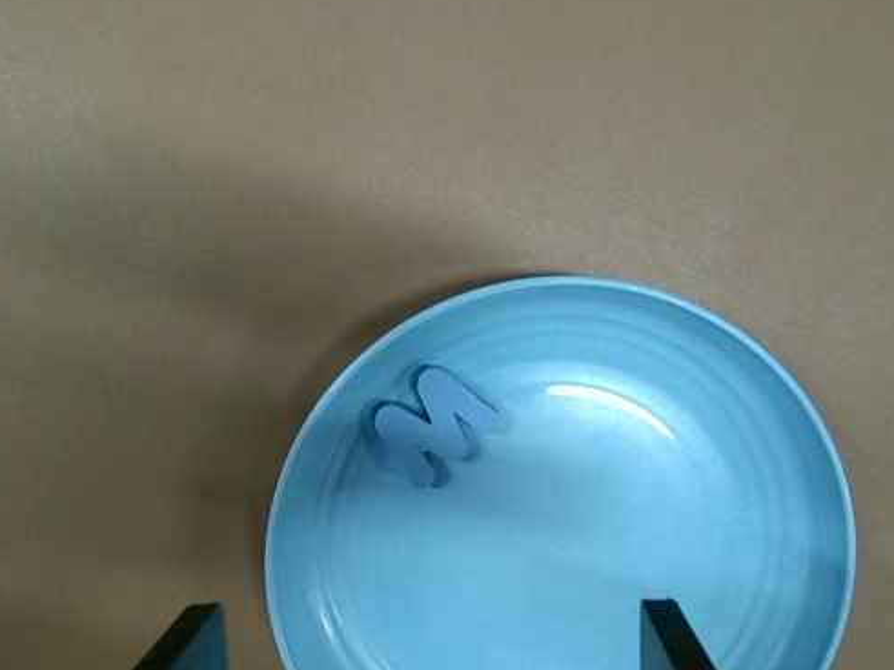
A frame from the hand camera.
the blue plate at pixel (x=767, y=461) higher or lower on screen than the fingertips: Higher.
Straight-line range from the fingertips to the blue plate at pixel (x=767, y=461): 5.5 inches.
